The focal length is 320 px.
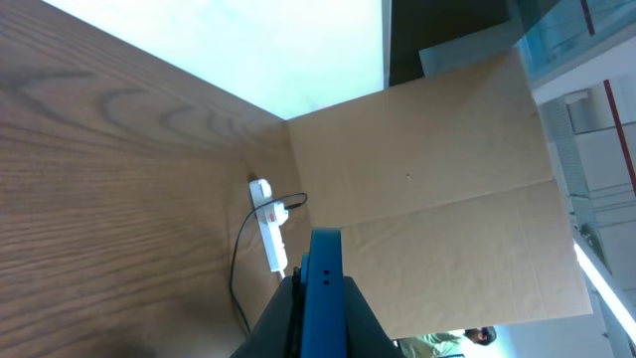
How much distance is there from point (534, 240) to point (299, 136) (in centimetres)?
79.6

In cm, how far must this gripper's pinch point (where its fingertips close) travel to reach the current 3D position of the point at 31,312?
28.6

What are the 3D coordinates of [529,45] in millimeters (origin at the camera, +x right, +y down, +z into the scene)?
(1844, -1186, 2825)

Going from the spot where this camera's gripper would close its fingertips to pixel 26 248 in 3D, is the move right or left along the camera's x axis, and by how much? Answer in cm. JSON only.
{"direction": "left", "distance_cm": 23.9}

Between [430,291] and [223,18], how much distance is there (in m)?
0.95

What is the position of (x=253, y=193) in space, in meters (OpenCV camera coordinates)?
(-0.147, 0.031, 0.714)

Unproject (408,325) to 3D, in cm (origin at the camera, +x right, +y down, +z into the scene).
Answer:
(28.4, 46.9, 103.2)

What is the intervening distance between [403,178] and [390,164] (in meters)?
0.06

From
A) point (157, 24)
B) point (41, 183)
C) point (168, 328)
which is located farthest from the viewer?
point (157, 24)

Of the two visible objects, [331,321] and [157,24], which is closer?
[331,321]

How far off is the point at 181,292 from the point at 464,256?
2.812 ft

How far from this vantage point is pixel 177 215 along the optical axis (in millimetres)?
457

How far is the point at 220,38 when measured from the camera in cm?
48.8

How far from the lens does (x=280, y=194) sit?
35.90 inches

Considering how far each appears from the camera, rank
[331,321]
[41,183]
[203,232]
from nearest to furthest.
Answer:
[331,321] → [41,183] → [203,232]

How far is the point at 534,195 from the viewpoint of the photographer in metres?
0.94

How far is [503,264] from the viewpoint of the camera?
97.1cm

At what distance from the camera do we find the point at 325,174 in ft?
3.60

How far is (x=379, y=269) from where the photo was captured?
1.06 meters

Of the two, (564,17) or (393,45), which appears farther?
(564,17)

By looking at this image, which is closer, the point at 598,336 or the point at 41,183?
the point at 41,183

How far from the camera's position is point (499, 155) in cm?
96.4

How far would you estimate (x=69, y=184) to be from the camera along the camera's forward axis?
1.014 feet

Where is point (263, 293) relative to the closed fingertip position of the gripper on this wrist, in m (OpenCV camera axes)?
(-0.115, 0.200, 0.562)

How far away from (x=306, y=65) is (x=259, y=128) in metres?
0.26

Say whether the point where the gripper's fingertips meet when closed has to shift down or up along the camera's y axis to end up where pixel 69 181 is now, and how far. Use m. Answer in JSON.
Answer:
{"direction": "up", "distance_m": 0.032}

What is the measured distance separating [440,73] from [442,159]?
10.59 inches
